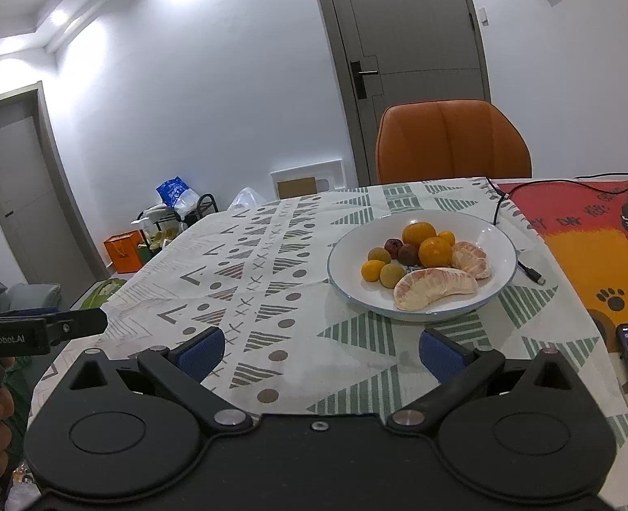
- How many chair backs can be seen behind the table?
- One
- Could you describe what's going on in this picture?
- A black two-fingered gripper with blue pads reaches toward a table covered with a patterned cloth, where a white dish holds small round fruits and peeled citrus-like segments. Behind the table are an orange-brown chair, pale walls and grey doors. Some bags and other belongings are gathered off to the left.
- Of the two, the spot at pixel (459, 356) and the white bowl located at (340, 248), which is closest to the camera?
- the spot at pixel (459, 356)
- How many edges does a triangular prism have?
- Nine edges
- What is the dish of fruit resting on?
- It rests on a table covered with a white cloth printed with green and grey geometric shapes.
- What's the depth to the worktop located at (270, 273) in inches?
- 16.3 inches
